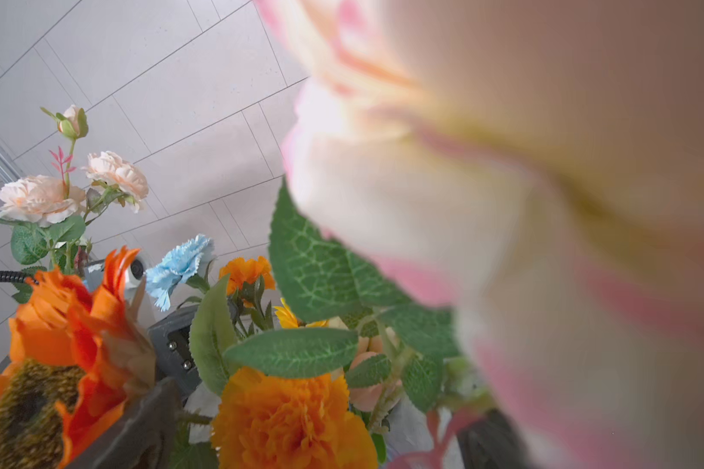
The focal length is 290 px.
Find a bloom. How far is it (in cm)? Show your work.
Location: (35, 199)
Edge pixels: (34, 222), (44, 175)
Apparent size = √((44 - 34)² + (222 - 175)²) = 48 px
Actual size ≈ 4.9 cm
Depth = focal length × actual size / apparent size = 290 × 4.9 / 48 = 29.6 cm
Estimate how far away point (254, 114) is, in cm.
52.1
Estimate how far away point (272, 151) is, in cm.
55.0
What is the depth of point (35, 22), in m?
0.516
